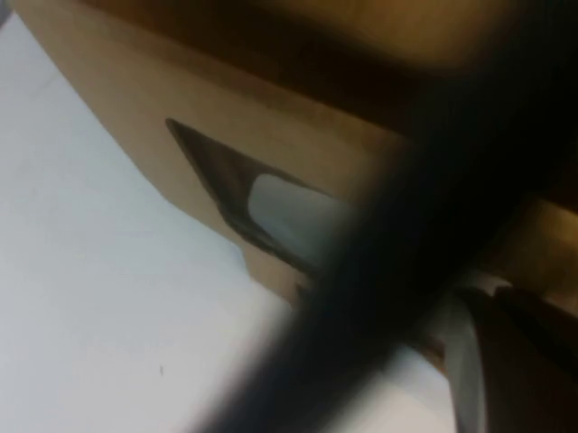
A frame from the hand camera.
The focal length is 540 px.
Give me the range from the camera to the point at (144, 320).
12.3 in
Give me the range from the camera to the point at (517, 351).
2.9 in
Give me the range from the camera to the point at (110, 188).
14.2 in
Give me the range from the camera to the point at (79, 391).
11.8 in
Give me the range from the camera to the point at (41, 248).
13.7 in
